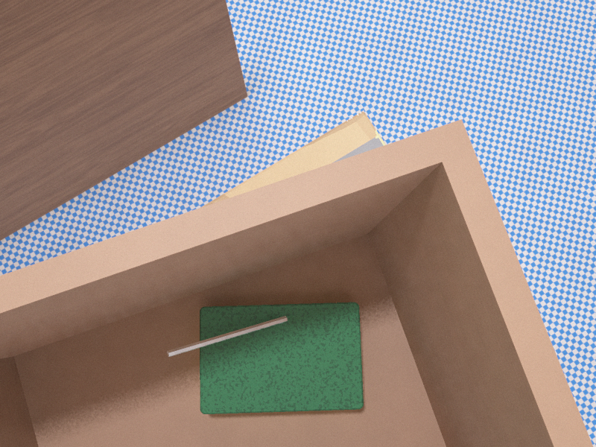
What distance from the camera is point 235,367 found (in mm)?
385

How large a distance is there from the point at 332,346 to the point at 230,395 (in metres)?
0.077

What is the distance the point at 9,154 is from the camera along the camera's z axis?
0.824m

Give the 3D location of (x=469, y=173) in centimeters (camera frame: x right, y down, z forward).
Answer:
(6.4, -1.9, 21.0)

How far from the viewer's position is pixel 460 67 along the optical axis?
1.148m

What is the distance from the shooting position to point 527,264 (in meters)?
1.093

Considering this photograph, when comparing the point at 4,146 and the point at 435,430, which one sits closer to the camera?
the point at 435,430

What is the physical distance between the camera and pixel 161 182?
1111 mm

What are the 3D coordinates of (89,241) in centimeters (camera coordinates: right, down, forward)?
(-40.2, 3.4, 109.5)

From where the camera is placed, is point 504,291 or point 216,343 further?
point 216,343

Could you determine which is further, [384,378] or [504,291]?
[384,378]

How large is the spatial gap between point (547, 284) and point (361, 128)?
79.9 cm

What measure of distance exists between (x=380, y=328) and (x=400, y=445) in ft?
0.273

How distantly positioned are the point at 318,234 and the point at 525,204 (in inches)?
35.82

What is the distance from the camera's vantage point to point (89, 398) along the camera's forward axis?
40.8cm

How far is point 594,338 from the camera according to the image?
1073 millimetres

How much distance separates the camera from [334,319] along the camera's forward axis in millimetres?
390

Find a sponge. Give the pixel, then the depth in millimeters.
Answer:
[281, 359], 386 millimeters
